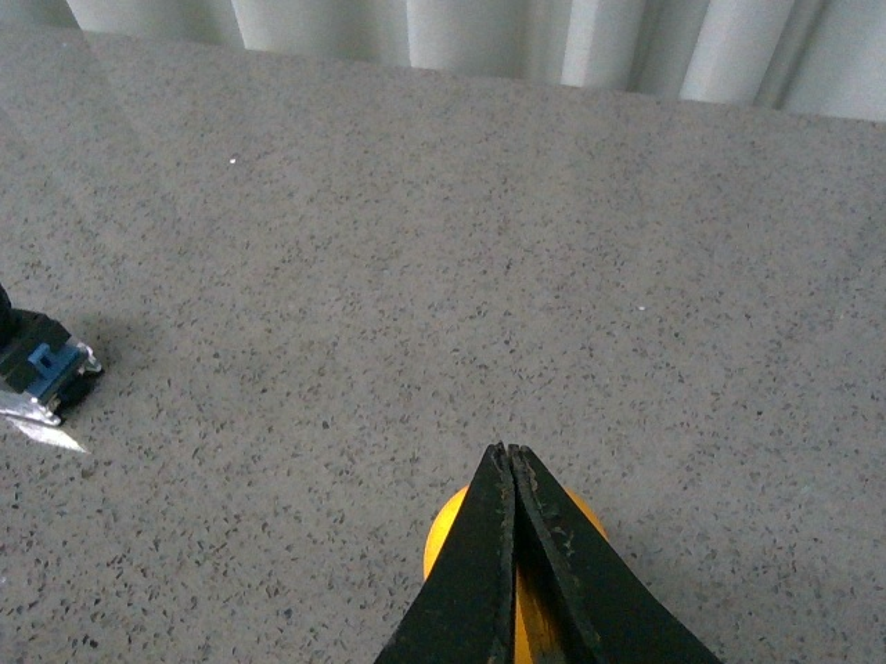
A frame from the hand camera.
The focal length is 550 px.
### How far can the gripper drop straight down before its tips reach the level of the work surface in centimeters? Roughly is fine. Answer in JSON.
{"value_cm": 10}

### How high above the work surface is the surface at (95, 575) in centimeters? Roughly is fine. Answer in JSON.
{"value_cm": 0}

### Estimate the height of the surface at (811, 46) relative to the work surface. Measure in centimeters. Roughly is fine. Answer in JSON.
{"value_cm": 2}

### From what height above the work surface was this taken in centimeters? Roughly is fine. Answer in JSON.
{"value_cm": 19}

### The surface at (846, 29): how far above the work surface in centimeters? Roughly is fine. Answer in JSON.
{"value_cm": 3}

